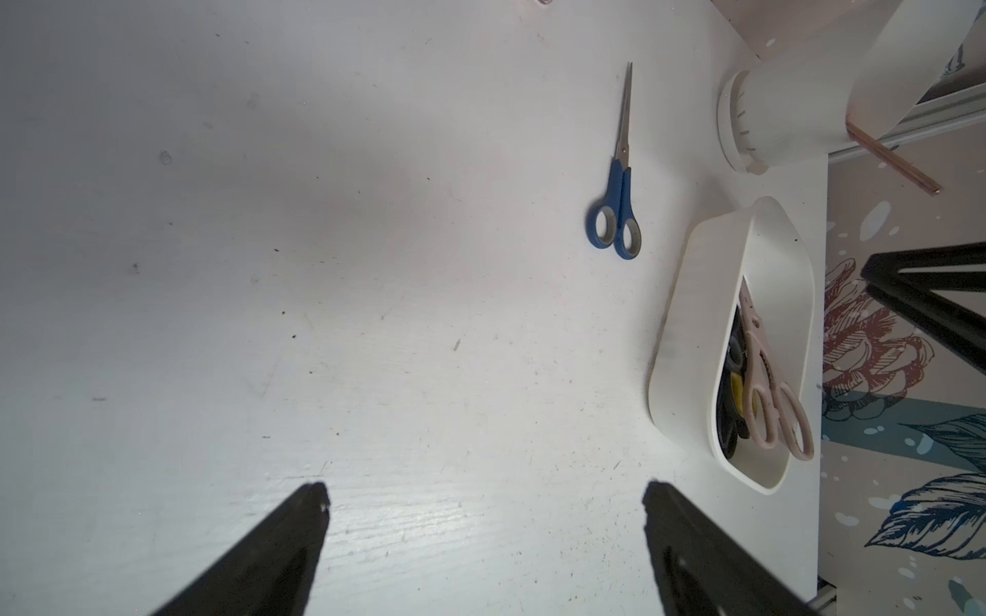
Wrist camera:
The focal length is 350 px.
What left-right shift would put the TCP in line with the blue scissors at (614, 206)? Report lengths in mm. 110 to the right
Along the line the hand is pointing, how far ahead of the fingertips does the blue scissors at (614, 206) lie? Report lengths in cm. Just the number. 23.8
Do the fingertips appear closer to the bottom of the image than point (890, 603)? no
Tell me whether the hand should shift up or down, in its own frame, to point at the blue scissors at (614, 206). up
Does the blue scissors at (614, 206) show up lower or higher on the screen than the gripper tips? higher
